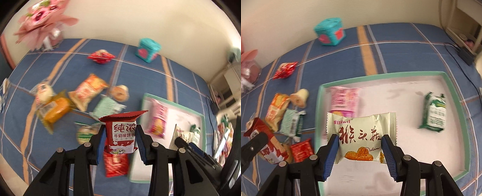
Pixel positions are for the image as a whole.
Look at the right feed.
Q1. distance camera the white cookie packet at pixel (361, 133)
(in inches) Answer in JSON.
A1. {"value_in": 4.4}

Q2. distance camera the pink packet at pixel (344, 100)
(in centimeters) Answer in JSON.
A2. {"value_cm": 18.7}

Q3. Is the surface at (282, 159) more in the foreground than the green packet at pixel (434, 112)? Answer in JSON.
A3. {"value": true}

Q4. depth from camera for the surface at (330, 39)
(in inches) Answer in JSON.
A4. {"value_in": 12.0}

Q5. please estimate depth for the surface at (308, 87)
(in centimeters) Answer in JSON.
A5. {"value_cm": 26.1}

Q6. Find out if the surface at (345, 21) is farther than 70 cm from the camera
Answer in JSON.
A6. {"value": false}

